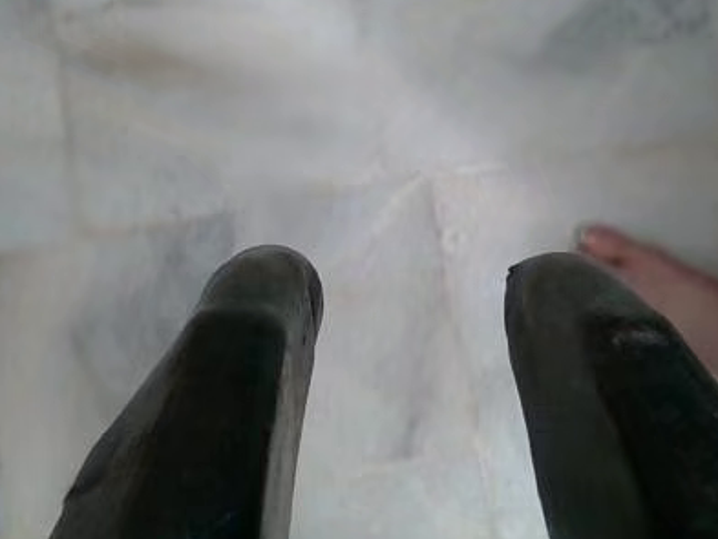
**What is the distance between the camera and the point at (48, 384), in mm? Leave out the unit.**
640

**Guess how far the point at (86, 362) is from the lens. Report lengths in mm. Leave out the unit.**
640

**What's the camera's distance to the point at (41, 30), in mm? Leave out the unit.**
633

**Of the point at (645, 315) and the point at (472, 232), which sits deeper in the scene?**
point at (472, 232)

**Estimate the distance between the camera and the point at (136, 247). Report lengths in mm. Leave out the unit.**
639

**What's the distance between the point at (645, 315) and the point at (472, 232), in mm? Leave out the unit.**
571

**What distance separates the point at (541, 276) from the camera, in mm? Leave out the unit.**
92

